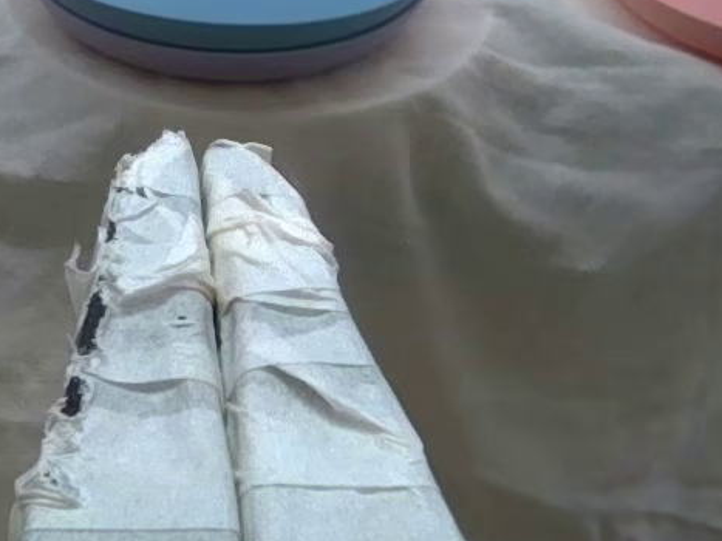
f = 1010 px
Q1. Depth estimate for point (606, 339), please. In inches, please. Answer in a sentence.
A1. The depth of point (606, 339) is 19.5 in.

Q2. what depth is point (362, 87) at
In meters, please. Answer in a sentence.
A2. Point (362, 87) sits 0.442 m from the camera.

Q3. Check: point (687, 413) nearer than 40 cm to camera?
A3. Nope

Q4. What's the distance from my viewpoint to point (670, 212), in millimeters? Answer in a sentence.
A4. Point (670, 212) sits 474 mm from the camera.

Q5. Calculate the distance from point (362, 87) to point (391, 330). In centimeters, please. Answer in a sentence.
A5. The segment joining point (362, 87) and point (391, 330) has a length of 10.8 cm.

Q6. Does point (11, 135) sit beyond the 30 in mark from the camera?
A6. Nope

